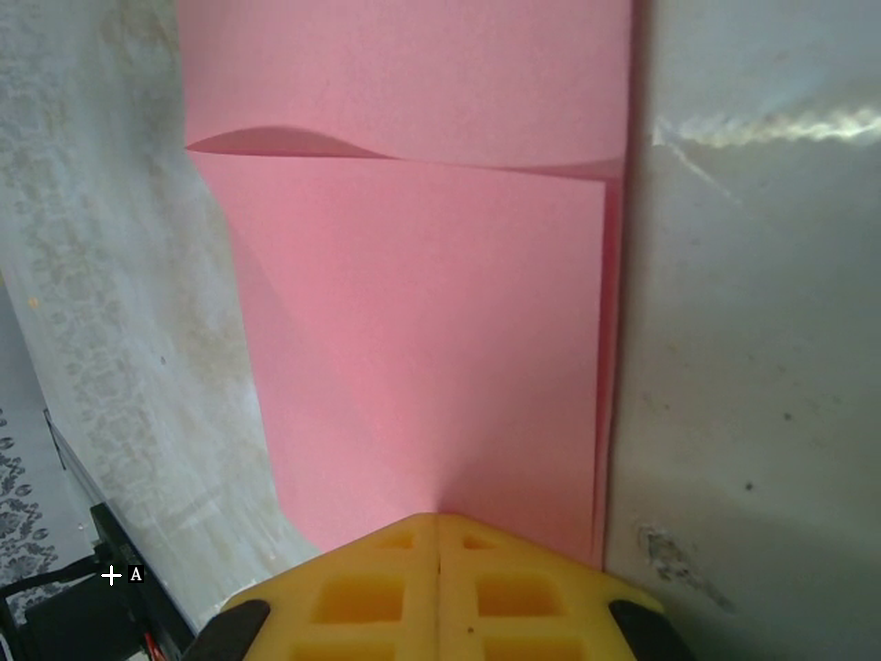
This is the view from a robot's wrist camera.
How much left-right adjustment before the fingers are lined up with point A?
8.6 inches to the left
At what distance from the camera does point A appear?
13.9 inches
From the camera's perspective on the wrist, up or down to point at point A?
down
